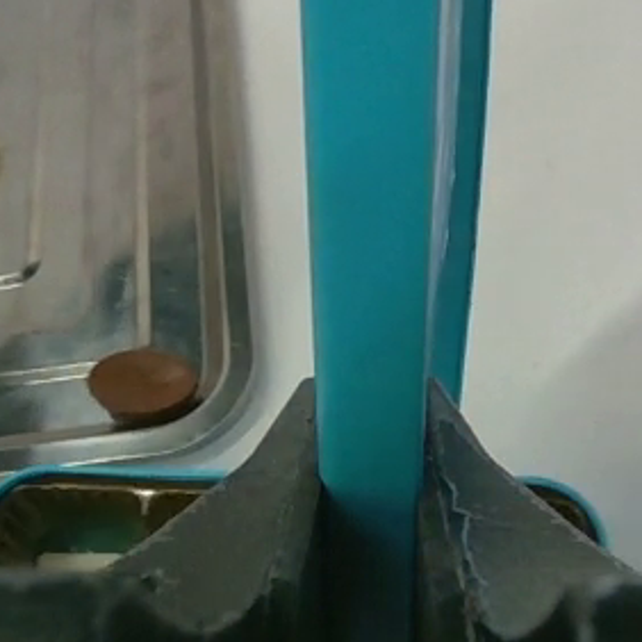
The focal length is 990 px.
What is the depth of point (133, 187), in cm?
41.2
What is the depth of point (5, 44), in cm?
45.8
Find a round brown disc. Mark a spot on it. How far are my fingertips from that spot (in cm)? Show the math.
Where the fingertips would meet: at (371, 396), depth ≈ 15.0 cm
Round brown disc: at (142, 383), depth ≈ 34.7 cm
Forward = object depth − fingertip depth = 34.7 − 15.0 = 19.7 cm
Right of the fingertips ≈ -8.3 cm
Down from the fingertips ≈ 1.8 cm
Straight-line distance = √(forward² + right² + down²) = √(19.7² + (-8.3)² + 1.8²) = 21.5 cm
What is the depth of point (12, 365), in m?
0.369
